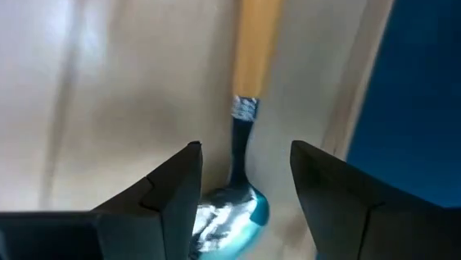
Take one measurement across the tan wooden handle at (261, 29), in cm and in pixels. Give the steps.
True size ≈ 1.6 cm
Edges: (239, 26), (276, 32)
Size in pixels = √((276 − 239)² + (32 − 26)²) = 37 px
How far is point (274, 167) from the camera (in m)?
0.14
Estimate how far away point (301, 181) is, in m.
0.09
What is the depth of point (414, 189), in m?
0.11
